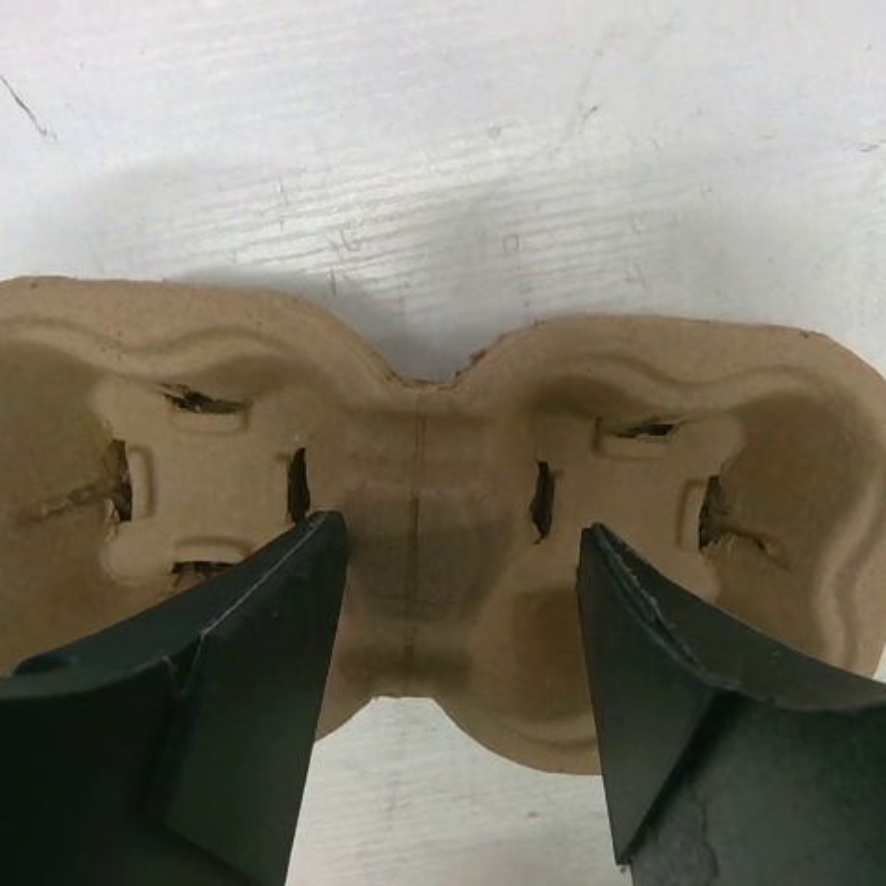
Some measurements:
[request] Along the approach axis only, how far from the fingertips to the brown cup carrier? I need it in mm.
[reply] 32 millimeters
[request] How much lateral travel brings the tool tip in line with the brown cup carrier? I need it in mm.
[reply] 87 millimeters left
